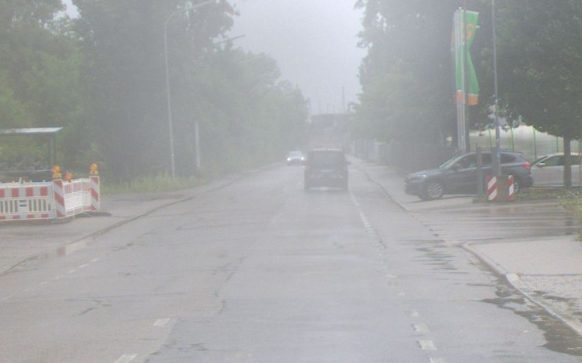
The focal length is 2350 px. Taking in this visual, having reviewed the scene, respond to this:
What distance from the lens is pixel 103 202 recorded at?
226 ft

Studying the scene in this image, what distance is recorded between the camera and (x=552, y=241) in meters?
42.7

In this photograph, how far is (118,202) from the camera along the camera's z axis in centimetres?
7087

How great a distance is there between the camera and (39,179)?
71.4 meters

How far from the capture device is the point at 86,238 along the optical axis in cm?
6469

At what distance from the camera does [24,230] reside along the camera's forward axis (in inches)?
2536

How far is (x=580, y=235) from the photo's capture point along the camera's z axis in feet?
140

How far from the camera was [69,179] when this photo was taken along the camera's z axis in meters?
71.5

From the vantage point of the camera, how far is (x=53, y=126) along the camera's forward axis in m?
64.7
